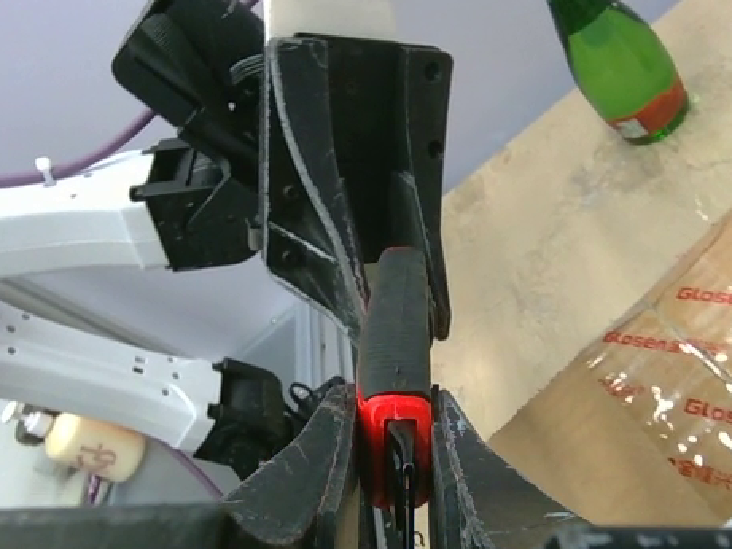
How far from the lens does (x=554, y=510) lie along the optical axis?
75mm

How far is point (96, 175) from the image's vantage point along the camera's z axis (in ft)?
1.271

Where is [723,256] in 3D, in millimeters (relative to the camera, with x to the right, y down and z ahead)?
(121, -6, 205)

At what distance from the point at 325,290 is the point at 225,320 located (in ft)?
2.046

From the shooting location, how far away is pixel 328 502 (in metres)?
0.080

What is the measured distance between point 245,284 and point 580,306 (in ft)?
1.520

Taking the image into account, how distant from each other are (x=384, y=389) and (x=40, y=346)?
1.356 feet

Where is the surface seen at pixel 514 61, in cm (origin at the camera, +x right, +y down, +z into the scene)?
(15.1, -21.5, 64.2)

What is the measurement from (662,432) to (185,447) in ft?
1.342

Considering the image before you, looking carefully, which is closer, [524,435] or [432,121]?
[524,435]

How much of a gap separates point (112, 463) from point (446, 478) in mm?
942

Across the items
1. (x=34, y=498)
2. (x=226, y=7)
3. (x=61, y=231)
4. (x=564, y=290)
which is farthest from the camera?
(x=34, y=498)

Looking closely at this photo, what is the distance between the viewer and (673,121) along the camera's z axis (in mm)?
508

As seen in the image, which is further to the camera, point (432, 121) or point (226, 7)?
point (226, 7)

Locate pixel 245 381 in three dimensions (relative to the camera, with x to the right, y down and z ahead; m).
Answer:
(-0.104, 0.093, 0.547)

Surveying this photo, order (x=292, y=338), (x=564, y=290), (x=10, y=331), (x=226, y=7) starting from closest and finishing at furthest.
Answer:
(x=226, y=7) → (x=10, y=331) → (x=564, y=290) → (x=292, y=338)

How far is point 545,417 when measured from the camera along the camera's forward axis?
226mm

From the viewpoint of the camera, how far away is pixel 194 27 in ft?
1.040

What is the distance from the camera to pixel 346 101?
0.877ft

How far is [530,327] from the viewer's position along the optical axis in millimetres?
518

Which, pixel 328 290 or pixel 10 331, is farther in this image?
pixel 10 331

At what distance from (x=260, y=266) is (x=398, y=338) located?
667 mm

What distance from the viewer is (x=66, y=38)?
596 millimetres
